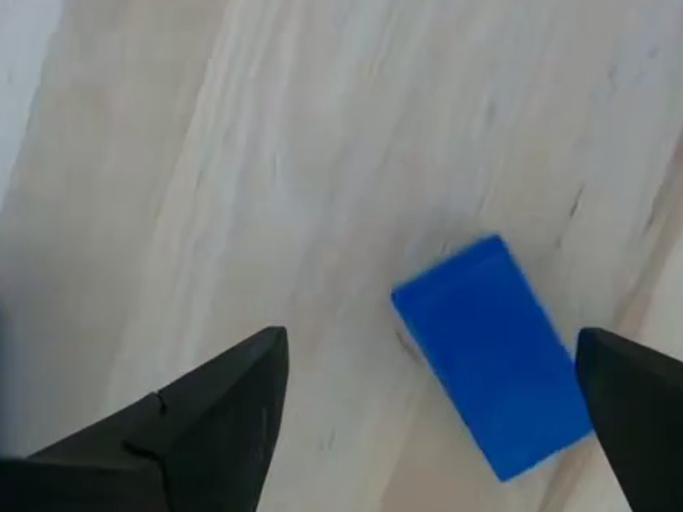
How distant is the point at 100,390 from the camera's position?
0.526 feet

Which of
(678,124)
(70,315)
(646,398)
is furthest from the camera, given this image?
(70,315)

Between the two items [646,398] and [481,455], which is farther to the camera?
[481,455]

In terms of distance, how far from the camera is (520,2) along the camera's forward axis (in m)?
0.140

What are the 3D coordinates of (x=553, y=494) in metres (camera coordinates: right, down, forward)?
(0.063, 0.070, 0.150)

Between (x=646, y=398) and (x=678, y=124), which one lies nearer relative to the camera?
(x=646, y=398)

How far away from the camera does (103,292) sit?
15.8 cm

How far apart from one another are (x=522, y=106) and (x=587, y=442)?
0.098 meters

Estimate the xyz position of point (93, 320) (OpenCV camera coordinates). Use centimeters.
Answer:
(-7.1, 1.9, 15.9)

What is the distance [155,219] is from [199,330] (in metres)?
0.034

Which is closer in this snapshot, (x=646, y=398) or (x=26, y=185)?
(x=646, y=398)

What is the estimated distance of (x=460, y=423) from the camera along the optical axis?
0.495 ft

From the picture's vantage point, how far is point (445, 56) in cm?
14.3

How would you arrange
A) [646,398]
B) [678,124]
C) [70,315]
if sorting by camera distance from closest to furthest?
1. [646,398]
2. [678,124]
3. [70,315]

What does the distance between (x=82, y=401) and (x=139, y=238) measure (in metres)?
0.052

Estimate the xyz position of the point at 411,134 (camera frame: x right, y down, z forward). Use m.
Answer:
(0.020, -0.034, 0.145)

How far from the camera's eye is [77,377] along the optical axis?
161mm

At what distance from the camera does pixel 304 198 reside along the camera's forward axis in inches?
5.89

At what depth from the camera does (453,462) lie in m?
0.152

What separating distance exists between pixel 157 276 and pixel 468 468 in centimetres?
10.6

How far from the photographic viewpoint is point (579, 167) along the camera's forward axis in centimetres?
14.2

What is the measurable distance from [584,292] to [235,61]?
117mm

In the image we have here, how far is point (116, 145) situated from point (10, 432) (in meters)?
0.091
